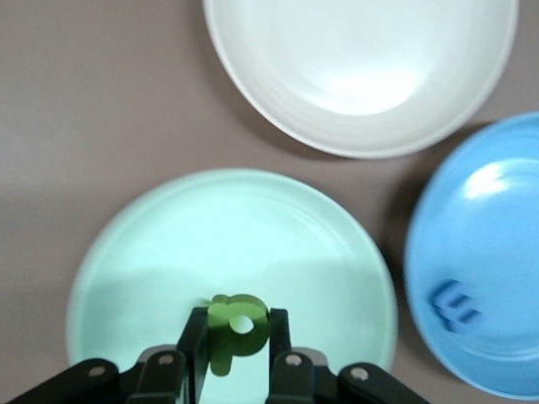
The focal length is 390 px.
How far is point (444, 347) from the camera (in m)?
0.259
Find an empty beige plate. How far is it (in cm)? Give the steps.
Location: (359, 44)
Edge pixels: (218, 56), (508, 56)
Apparent span = 508 - 218 = 290 px
Physical span ≈ 18.5 cm
Depth = focal length * physical span / apparent span = 390 * 18.5 / 290 = 24.9 cm
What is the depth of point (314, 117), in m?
0.249
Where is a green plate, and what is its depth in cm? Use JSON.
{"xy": [231, 223], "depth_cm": 25.0}
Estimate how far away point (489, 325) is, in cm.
27.8
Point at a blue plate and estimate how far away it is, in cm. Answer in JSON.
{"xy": [528, 223], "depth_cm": 27.8}
